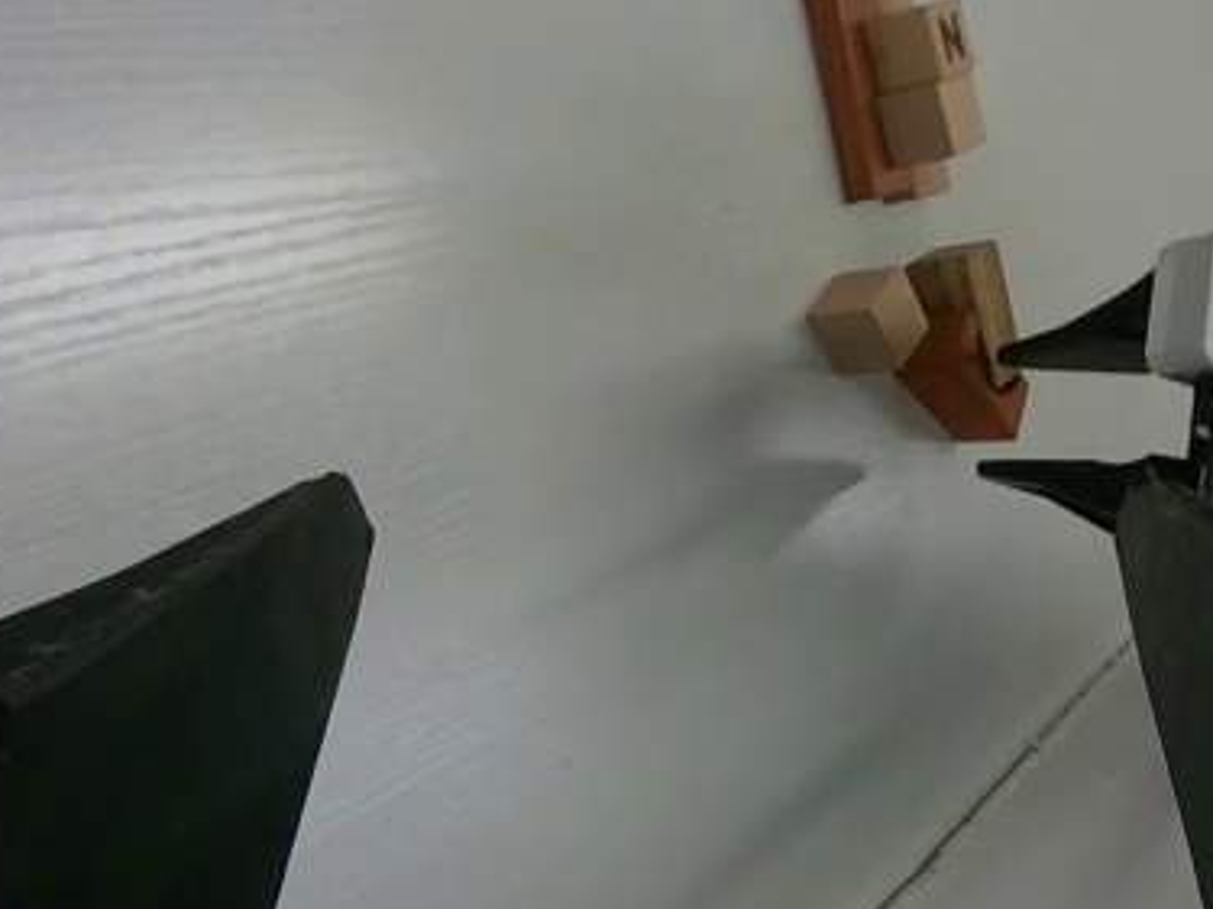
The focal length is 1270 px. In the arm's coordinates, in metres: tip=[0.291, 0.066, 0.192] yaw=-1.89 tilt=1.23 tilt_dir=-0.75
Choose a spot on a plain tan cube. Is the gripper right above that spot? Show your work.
Plain tan cube: at (868, 321)
Where the gripper would land: (91, 541)
Gap right in the picture ≈ 0.261 m
Gap up in the picture ≈ 0.081 m
Picture right, in the arm's axes = (cos(yaw), sin(yaw)) = (cos(-1.89), sin(-1.89)) = (-0.314, -0.949)
Picture up, in the arm's axes = (-sin(yaw), cos(yaw)) = (0.949, -0.314)
Move = gap right × picture right + gap up × picture up = 0.261 × (-0.314, -0.949) + 0.081 × (0.949, -0.314) = (-0.005, -0.273) m
Target = tip + move = (0.291, 0.066) + (-0.005, -0.273) = (0.286, -0.207) m
Length of the move = √((-0.005)² + (-0.273)²) = 0.273 m
Lined up (within 0.02 m)? 0.273 ≥ 0.02, so no
